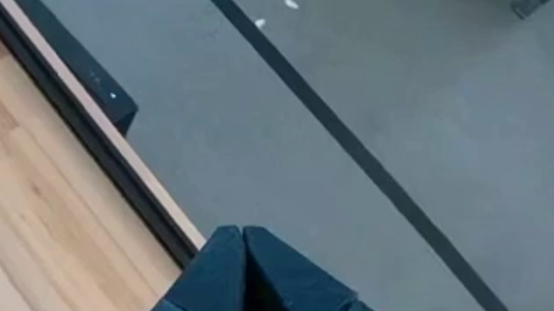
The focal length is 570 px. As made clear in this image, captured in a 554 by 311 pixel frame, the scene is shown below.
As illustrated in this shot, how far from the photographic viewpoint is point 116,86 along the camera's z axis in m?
1.006

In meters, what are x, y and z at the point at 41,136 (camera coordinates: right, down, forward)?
(-0.236, -0.019, 0.542)

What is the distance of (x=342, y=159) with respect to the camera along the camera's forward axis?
1.842 metres

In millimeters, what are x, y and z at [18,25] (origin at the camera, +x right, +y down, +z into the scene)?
(-274, -139, 569)

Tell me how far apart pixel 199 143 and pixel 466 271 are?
36.32 inches

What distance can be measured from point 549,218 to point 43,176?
199.5 centimetres

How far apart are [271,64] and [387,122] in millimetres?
445

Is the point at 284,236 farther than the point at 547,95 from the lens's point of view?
No

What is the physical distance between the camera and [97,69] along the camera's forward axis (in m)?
0.994

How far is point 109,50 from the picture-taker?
1.637m

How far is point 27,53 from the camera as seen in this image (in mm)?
565

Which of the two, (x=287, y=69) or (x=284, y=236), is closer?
(x=284, y=236)

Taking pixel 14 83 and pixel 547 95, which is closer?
pixel 14 83

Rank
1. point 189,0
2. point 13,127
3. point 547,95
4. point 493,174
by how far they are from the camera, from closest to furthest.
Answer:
1. point 13,127
2. point 189,0
3. point 493,174
4. point 547,95

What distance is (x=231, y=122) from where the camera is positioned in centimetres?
171.7

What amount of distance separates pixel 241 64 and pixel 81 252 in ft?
4.516

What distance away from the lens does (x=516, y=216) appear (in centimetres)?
206.6

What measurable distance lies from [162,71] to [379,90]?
2.567 feet

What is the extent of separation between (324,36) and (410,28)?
0.408m

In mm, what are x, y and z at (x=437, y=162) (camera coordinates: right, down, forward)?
(529, 22, 2018)

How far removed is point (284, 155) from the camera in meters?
1.752

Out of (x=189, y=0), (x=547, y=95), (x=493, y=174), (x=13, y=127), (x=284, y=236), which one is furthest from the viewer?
(x=547, y=95)

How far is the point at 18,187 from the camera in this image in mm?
511
